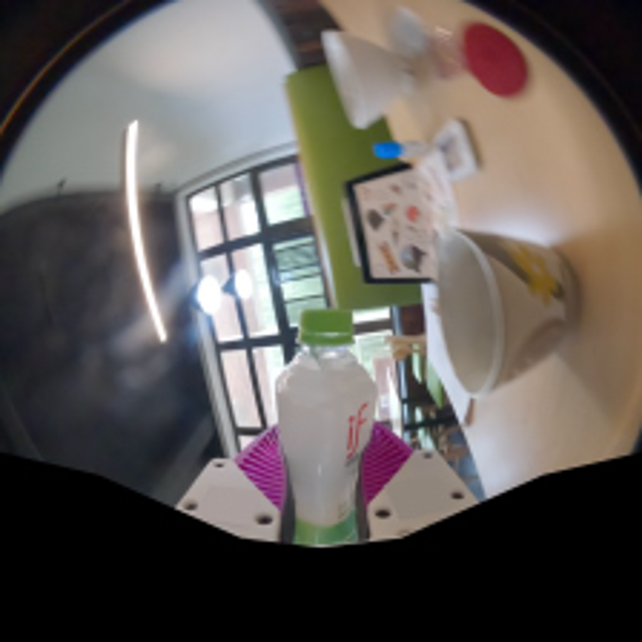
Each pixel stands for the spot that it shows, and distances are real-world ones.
How far is the spot at pixel x=293, y=290 to the spot at pixel x=193, y=124?
=> 2.28 m
I want to know how far the spot at pixel x=179, y=196 is from the spot at pixel x=164, y=348.
=> 2.09 m
Tell me the distance between the camera and the spot at pixel x=511, y=207.
=> 0.16 m
